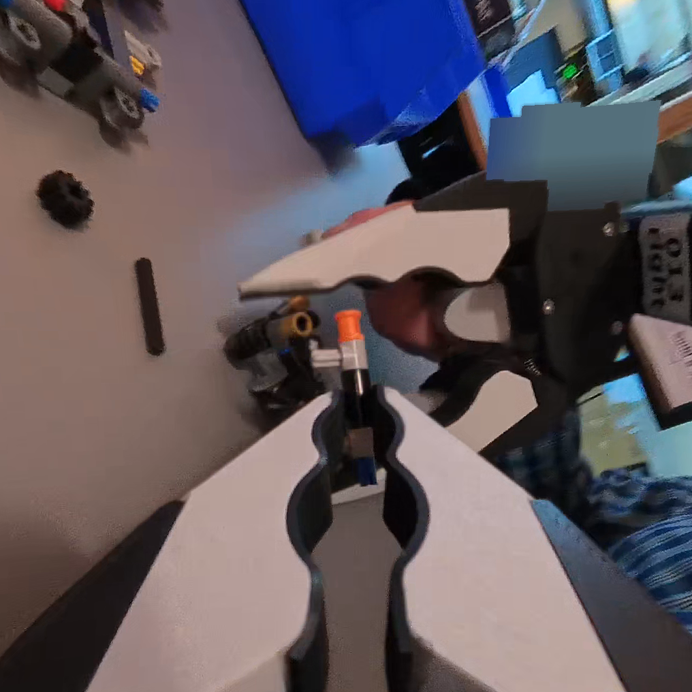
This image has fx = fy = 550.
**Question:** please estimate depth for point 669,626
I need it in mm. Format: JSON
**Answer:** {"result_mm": 66}

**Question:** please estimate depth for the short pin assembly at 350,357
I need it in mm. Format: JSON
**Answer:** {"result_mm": 150}

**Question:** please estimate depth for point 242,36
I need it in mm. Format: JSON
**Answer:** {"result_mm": 339}

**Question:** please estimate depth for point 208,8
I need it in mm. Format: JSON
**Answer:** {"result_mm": 311}

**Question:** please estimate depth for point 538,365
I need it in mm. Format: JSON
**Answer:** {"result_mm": 230}

